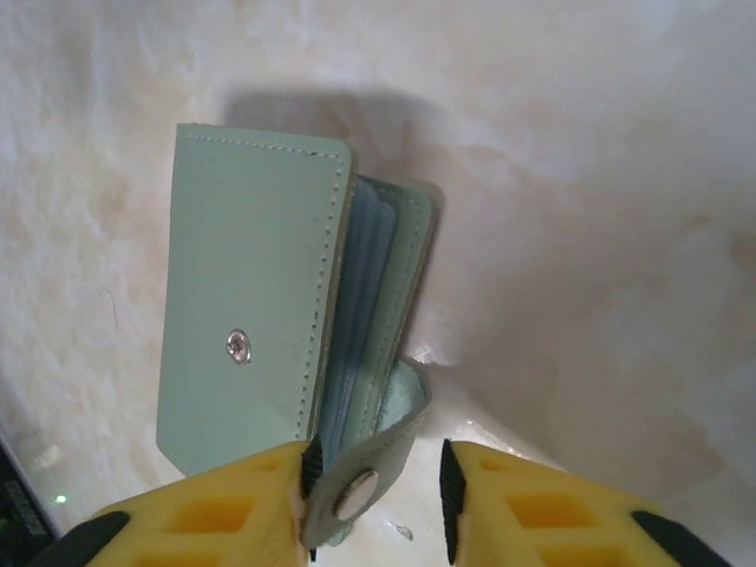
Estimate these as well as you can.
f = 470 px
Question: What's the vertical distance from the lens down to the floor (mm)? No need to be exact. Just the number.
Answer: 100

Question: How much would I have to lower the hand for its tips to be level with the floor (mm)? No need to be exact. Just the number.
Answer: 26

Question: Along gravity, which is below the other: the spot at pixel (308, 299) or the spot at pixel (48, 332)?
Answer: spot at pixel (48, 332)

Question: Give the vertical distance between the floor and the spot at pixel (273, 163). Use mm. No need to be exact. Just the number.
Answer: 22

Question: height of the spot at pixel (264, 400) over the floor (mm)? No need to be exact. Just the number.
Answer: 24

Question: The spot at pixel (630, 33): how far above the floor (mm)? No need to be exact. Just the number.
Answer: 0

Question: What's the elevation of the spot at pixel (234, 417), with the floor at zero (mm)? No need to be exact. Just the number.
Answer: 23

